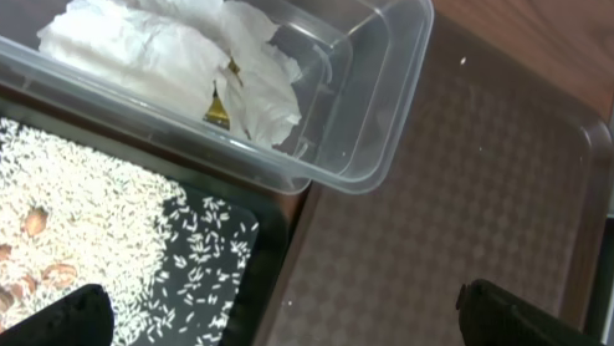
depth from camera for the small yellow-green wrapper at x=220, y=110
About 24.4 cm.

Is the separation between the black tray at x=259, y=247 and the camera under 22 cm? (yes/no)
No.

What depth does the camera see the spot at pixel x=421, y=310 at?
About 34.9 cm.

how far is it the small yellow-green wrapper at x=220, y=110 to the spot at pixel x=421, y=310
About 23.9 cm.

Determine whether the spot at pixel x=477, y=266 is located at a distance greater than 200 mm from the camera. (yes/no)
Yes.

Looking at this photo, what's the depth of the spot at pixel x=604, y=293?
About 41.2 cm.

